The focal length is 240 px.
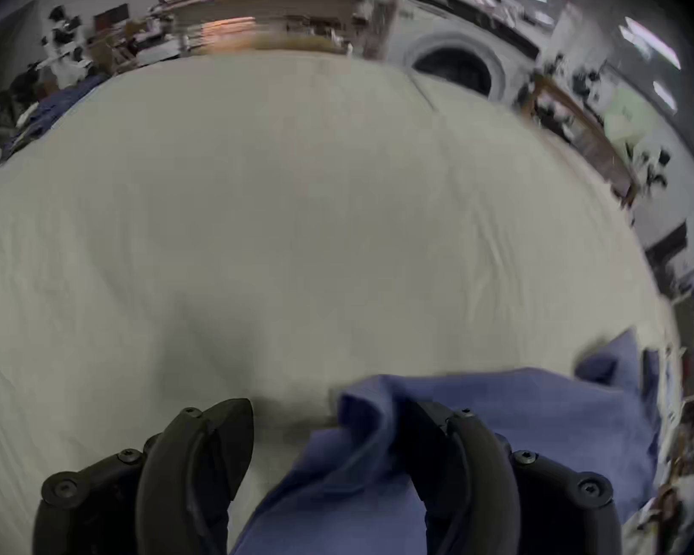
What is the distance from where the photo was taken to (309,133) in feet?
0.550

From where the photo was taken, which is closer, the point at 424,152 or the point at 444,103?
the point at 424,152

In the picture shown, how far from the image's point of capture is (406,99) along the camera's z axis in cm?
21.6

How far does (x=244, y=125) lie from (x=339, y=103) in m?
0.088

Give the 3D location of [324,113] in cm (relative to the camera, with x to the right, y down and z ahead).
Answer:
(-1.6, -14.2, 17.9)

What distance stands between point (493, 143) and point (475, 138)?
0.027m

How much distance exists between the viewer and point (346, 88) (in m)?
0.205

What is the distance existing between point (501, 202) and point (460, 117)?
130mm

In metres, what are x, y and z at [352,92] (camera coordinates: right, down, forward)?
(0.010, -0.188, 0.202)

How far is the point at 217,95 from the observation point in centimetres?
17.6

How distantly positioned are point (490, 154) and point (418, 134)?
7.8cm

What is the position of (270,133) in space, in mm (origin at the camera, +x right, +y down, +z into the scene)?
(-57, -113, 162)

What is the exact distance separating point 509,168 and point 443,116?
0.283 feet

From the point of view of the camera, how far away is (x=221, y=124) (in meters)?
0.160

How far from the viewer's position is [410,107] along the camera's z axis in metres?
0.207

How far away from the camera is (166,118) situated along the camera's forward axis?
15.5cm

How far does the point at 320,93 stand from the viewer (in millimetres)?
192

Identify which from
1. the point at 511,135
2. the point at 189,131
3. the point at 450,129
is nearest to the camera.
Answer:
the point at 189,131

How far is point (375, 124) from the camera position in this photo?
0.183 m

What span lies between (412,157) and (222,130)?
15.4cm

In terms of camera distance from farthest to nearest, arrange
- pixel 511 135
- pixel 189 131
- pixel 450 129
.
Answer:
pixel 511 135, pixel 450 129, pixel 189 131

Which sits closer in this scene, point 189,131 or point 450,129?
point 189,131

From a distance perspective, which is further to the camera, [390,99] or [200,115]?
[390,99]
